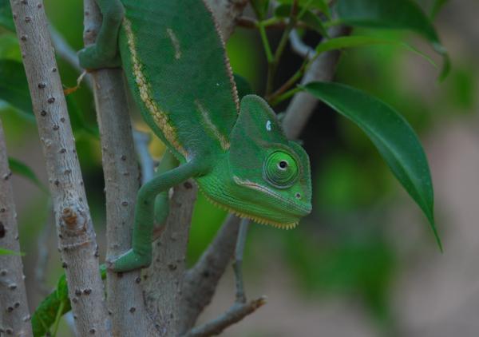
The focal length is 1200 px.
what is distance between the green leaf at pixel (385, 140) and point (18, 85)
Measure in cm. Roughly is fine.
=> ~17cm
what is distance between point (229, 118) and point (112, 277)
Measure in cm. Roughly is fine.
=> ~8cm
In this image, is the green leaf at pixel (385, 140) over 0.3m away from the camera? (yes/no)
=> Yes
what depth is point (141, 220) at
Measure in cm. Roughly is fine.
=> ~47cm
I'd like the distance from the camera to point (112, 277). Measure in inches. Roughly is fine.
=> ~19in
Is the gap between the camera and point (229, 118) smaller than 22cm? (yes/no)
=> No
